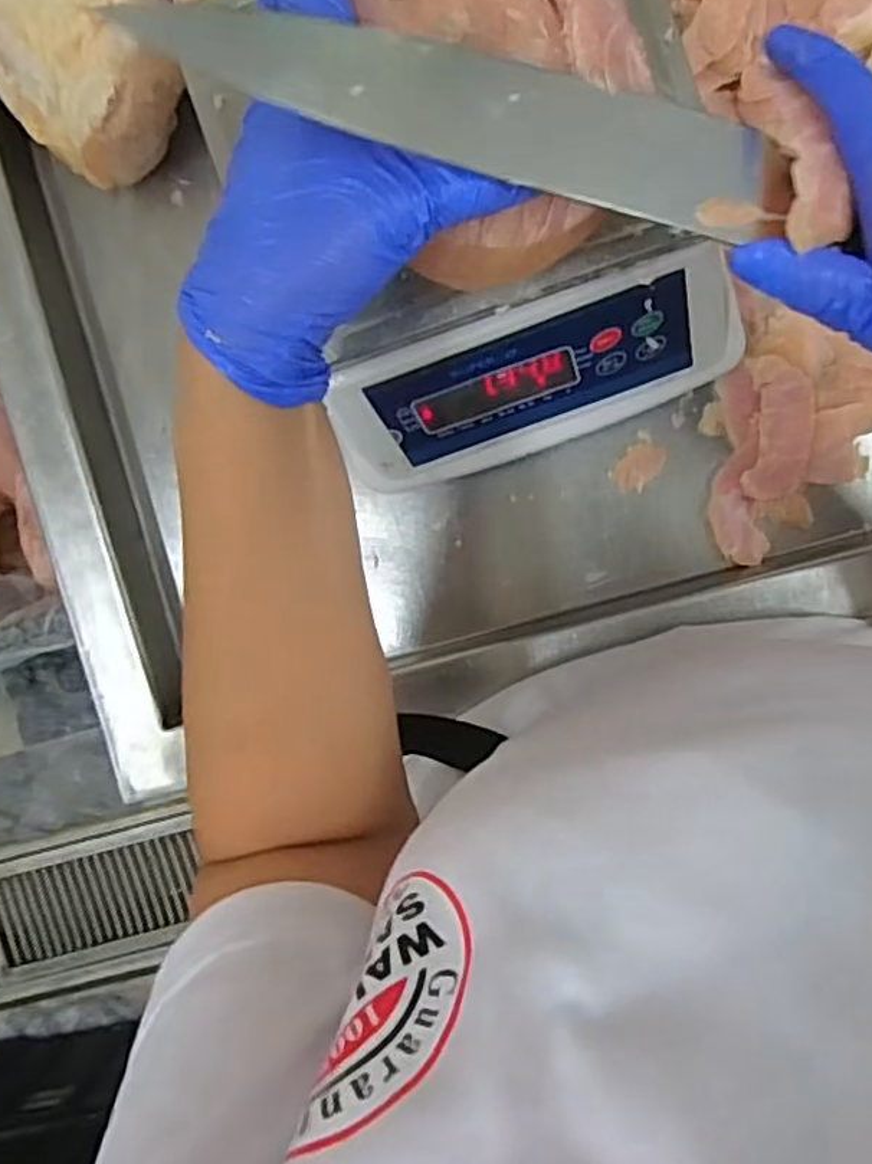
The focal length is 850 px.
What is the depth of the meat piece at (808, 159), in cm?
30.3
